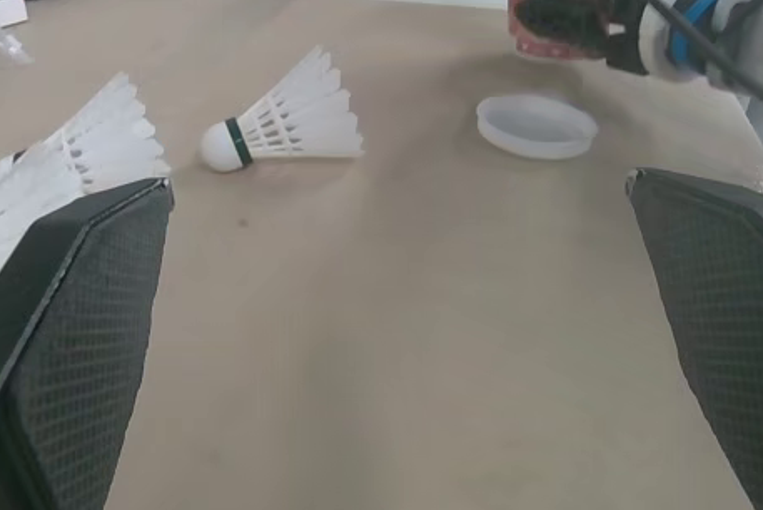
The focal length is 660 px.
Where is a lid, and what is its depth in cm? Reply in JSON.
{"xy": [538, 127], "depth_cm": 37.2}
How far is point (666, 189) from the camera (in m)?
0.091
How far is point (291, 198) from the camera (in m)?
0.308
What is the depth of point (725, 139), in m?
0.366
